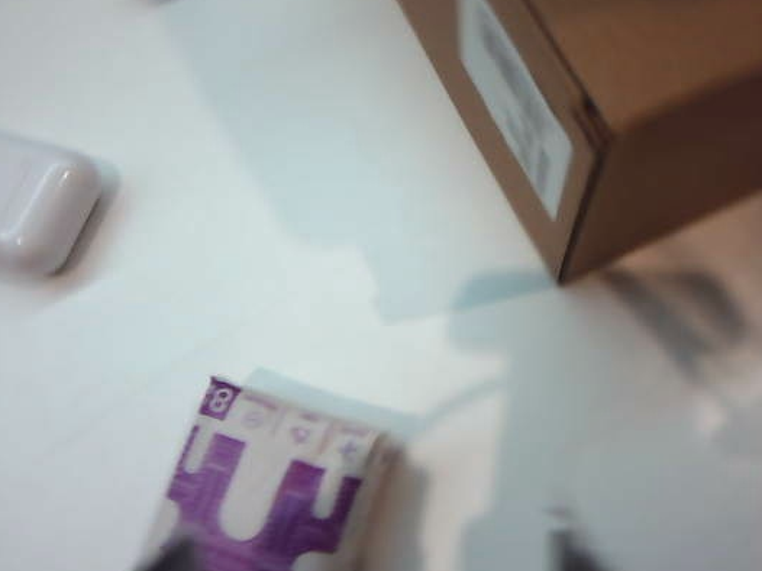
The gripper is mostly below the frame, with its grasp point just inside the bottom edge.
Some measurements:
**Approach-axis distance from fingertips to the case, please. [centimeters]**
13.6 cm

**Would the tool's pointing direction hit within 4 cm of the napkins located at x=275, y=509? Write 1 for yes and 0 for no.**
0

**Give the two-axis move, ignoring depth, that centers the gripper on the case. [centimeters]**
left by 12.7 cm, up by 0.1 cm

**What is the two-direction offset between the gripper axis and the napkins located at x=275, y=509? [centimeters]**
left by 3.1 cm, down by 4.5 cm

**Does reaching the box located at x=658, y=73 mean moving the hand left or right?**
right

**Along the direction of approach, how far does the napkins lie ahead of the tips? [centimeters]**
5.0 cm

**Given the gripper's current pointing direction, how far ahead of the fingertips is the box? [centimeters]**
7.0 cm

